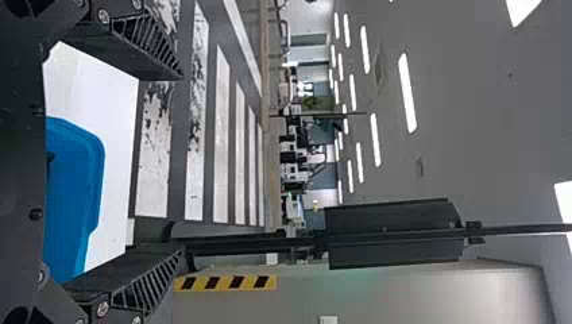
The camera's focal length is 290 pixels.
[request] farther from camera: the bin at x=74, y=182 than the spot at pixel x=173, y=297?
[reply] No.
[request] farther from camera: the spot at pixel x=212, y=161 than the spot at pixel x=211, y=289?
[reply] Yes.
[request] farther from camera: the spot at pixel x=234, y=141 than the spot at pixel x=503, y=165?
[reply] Yes.
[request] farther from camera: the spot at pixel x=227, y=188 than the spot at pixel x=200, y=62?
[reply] Yes.
